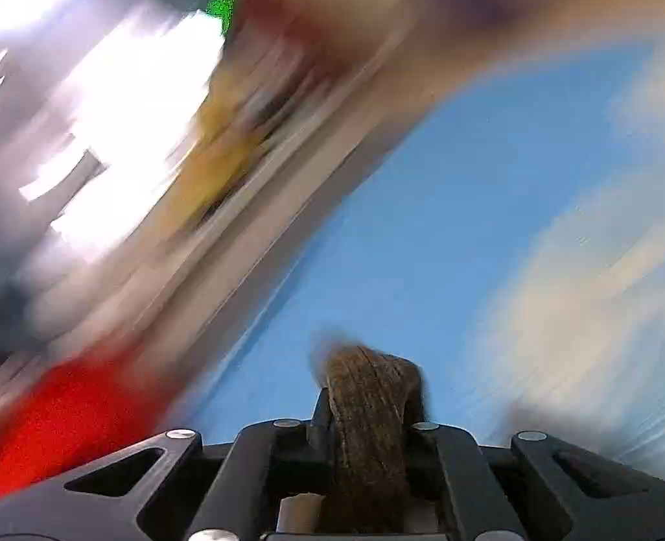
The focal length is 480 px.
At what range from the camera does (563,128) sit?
1.444 ft

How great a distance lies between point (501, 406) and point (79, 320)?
101.9 cm

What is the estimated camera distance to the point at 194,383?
73.0 cm

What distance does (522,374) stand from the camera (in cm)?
28.3

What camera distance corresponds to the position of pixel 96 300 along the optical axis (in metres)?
1.056

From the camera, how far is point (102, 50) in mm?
1471

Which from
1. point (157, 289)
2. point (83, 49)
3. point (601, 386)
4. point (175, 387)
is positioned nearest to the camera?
point (601, 386)

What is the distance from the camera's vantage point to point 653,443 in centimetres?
18.4

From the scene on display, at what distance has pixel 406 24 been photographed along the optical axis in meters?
1.062

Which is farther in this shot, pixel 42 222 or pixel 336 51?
pixel 42 222

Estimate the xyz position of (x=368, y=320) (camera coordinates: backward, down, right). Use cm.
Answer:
(-47.5, 4.9, 3.5)

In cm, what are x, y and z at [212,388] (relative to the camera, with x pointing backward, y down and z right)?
(-66.1, 16.6, -17.2)

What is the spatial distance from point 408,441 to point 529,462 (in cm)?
2.9

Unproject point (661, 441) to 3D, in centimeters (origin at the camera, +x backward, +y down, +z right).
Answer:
(-18.0, 8.0, 15.6)

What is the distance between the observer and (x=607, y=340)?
0.247m

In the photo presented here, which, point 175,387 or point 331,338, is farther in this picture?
point 175,387

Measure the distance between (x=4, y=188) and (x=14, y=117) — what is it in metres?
0.278

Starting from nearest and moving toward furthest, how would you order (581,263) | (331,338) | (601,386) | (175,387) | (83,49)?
(601,386)
(581,263)
(331,338)
(175,387)
(83,49)

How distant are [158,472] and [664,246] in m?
0.304

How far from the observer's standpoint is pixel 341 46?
111.8cm

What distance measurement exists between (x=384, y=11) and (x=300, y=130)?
393mm

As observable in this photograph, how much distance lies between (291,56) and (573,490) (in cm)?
127.1

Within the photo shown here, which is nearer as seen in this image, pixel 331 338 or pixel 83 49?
pixel 331 338
